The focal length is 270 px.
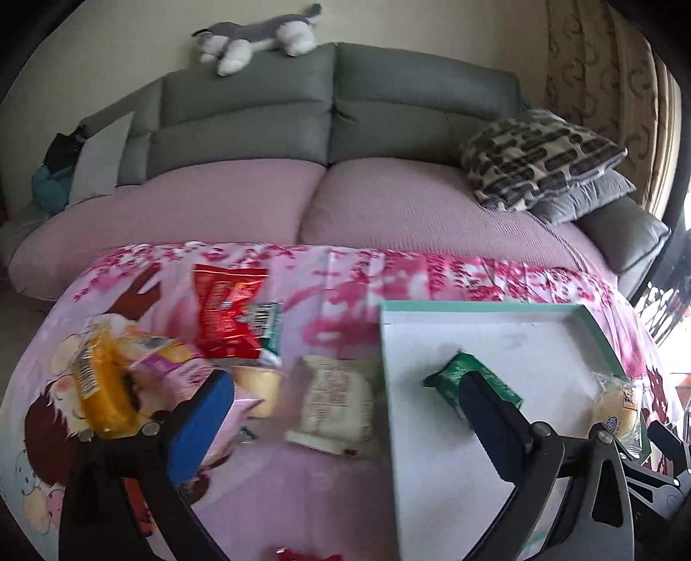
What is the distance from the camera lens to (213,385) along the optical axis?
91 mm

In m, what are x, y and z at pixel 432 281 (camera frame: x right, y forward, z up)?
(0.106, 0.307, 0.019)

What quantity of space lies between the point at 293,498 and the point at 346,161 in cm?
89.6

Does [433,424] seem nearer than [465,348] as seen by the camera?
Yes

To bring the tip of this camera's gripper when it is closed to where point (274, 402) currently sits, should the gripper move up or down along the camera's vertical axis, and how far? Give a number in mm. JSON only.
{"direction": "down", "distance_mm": 45}

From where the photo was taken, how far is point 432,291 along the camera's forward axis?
0.295 meters

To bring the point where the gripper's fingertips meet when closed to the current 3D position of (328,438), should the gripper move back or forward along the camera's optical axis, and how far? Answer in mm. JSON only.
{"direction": "forward", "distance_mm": 35}

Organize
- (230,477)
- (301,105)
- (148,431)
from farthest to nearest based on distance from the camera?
(301,105) → (230,477) → (148,431)

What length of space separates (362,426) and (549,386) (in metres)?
0.198

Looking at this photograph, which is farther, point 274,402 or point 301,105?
point 301,105

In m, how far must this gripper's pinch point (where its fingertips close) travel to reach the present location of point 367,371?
0.092

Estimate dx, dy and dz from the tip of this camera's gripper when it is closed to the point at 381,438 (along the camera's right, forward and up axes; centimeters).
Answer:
(2.7, 4.2, -6.7)

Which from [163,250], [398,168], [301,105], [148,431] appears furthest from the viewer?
[301,105]

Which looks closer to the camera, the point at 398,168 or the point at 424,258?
the point at 424,258

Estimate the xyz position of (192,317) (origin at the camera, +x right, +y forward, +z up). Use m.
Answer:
(-0.162, 0.251, -0.021)

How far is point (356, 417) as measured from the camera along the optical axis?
175mm

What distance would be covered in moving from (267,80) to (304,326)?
96.5 cm

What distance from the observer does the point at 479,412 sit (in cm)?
8.7

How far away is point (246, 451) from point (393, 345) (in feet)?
0.520

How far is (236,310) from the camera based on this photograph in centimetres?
20.3

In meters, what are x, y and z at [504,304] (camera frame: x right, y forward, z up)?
(0.173, 0.250, -0.008)

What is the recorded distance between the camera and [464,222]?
0.430 metres

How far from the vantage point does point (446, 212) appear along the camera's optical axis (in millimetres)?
451

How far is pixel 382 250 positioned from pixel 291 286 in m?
0.145

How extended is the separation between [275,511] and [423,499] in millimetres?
102

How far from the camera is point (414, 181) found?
0.562 meters

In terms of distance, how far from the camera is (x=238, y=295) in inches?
7.54
